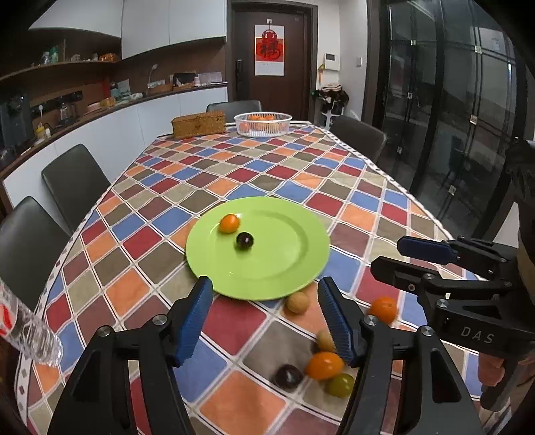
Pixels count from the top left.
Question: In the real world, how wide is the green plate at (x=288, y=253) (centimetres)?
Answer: 21.4 centimetres

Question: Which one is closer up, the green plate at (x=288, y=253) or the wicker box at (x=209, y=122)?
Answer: the green plate

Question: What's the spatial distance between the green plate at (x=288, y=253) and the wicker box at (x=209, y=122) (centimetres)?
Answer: 80.1 centimetres

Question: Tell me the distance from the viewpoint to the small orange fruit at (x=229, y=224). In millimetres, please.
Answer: 329 millimetres

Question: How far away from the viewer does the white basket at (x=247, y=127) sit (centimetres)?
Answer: 79.5 centimetres

